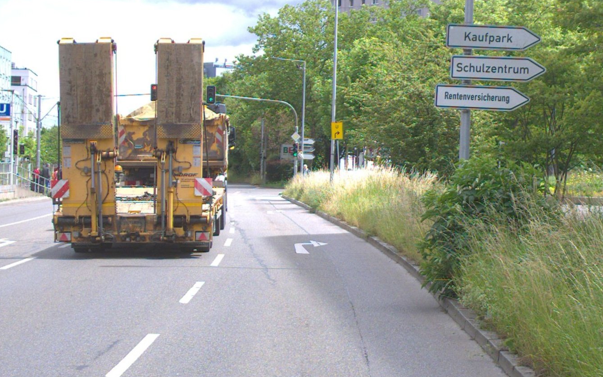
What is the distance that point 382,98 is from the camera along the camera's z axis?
57709 millimetres

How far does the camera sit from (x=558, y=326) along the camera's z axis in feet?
33.0

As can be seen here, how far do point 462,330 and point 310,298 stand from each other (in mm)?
3642

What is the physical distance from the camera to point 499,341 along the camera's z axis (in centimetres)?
1275

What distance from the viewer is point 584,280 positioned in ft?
35.2

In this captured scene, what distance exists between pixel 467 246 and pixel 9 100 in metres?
51.8

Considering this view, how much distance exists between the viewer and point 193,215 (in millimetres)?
24284

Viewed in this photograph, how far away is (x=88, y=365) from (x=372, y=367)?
2230 mm

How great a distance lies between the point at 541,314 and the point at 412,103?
47.5 metres

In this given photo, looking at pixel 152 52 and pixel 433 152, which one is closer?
pixel 152 52

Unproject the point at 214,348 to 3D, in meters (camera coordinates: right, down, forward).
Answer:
(-0.75, 1.38, 13.35)

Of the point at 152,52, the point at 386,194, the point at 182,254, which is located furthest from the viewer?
the point at 386,194

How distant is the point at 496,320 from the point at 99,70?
461 inches

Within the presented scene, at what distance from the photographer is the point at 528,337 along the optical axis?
1153 centimetres

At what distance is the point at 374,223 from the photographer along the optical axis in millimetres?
34584

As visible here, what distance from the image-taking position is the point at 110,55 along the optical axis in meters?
24.0

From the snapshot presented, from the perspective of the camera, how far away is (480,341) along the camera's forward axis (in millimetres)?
13679

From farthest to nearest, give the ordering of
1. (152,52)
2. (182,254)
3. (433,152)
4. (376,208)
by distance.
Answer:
(433,152), (376,208), (182,254), (152,52)

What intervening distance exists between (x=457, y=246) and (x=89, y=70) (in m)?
9.30

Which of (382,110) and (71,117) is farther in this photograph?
(382,110)

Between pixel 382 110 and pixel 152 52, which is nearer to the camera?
pixel 152 52

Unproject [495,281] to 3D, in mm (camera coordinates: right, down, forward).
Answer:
(1739, 831, 13835)

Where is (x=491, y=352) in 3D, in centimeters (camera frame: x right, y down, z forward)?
(158, 136, 1286)
